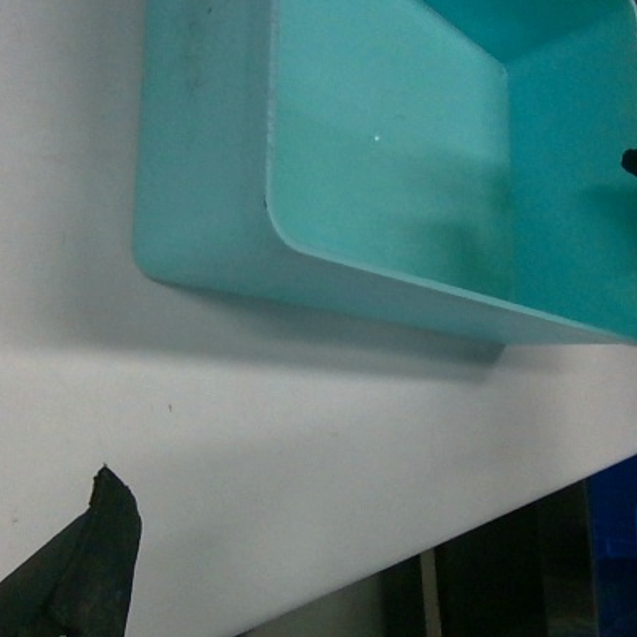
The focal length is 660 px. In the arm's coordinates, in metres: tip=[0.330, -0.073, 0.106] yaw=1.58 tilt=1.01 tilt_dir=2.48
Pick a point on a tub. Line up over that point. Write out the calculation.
Tub: at (409, 139)
Where the gripper would land: (31, 508)
Gap right in the image ≈ 0.201 m
Gap up in the image ≈ 0.212 m
Image right, in the arm's axes = (cos(yaw), sin(yaw)) = (cos(1.58), sin(1.58)) = (-0.009, 1.000)
Image up, in the arm's axes = (-sin(yaw), cos(yaw)) = (-1.000, -0.009)
Move = gap right * image right + gap up * image up = 0.201 * (-0.009, 1.000) + 0.212 * (-1.000, -0.009) = (-0.214, 0.199) m
Goal = tip + move = (0.330, -0.073) + (-0.214, 0.199) = (0.116, 0.126) m
Distance to move = sqrt((-0.214)^2 + 0.199^2) = 0.292 m
Already lined up (within 0.02 m)? 0.292 >= 0.02, so no
